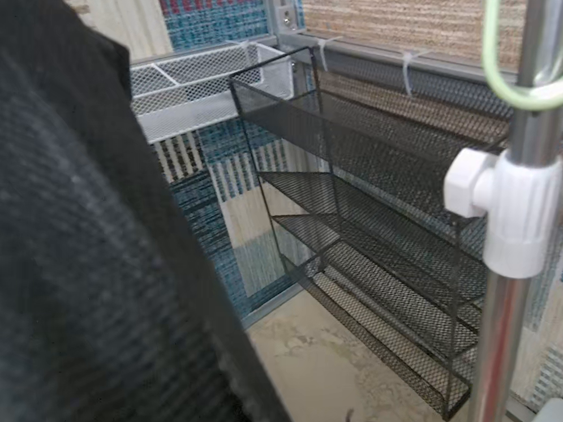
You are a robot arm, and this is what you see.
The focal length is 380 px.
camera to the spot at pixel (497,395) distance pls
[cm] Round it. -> 22 cm
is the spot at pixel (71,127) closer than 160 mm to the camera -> Yes
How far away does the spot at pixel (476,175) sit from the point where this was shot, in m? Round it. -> 0.16 m
